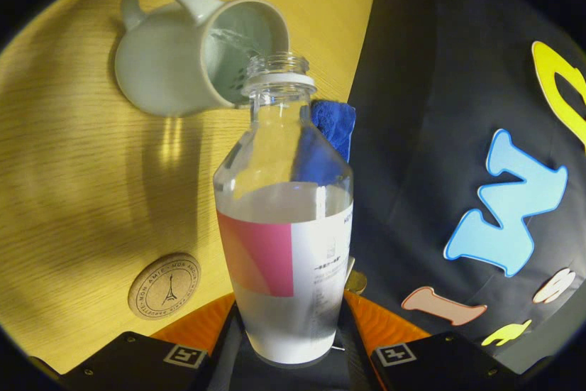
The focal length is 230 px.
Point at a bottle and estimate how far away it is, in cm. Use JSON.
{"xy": [282, 181], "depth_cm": 7.1}
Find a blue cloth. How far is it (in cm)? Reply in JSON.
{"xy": [333, 115], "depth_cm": 34.7}
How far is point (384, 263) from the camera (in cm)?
50.3
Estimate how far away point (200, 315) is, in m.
0.097
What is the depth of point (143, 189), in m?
0.154
